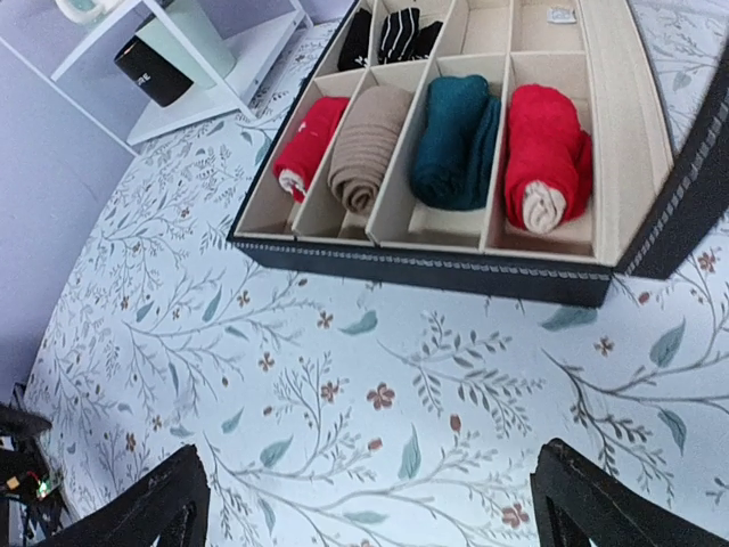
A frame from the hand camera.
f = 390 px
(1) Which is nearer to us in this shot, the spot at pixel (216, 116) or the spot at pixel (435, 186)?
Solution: the spot at pixel (435, 186)
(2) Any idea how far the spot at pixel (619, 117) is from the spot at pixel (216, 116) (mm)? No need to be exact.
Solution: 480 millimeters
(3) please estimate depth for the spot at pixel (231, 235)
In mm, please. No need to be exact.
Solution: 272 millimeters
